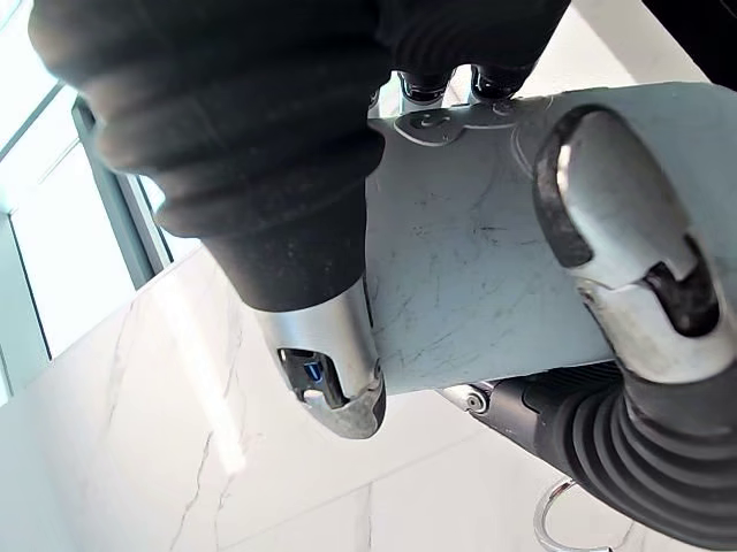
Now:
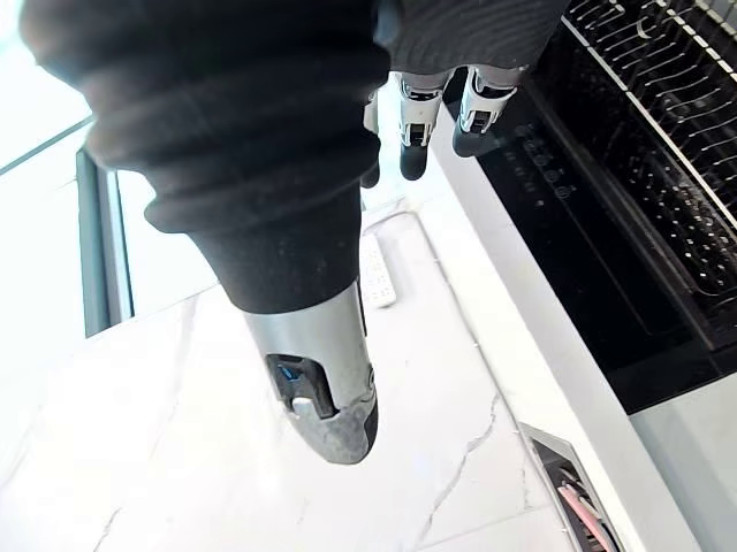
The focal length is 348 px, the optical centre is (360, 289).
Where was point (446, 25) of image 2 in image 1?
moved
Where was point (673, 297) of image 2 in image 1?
out of view
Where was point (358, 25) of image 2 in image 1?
on the gripper
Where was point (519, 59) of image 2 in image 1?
on the gripper
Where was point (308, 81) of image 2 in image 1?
on the gripper
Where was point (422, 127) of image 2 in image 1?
moved
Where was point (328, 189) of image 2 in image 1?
on the gripper
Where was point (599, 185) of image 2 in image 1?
out of view
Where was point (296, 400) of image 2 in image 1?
on the gripper
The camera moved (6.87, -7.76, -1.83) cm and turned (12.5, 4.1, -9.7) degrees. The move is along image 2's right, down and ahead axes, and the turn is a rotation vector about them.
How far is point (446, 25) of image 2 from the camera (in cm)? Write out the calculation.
In image 1: it moved, so can't triangulate
Depth ≈ 8.0 cm
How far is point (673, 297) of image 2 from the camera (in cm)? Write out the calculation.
In image 1: out of view, so can't triangulate
Depth ≈ 38.8 cm
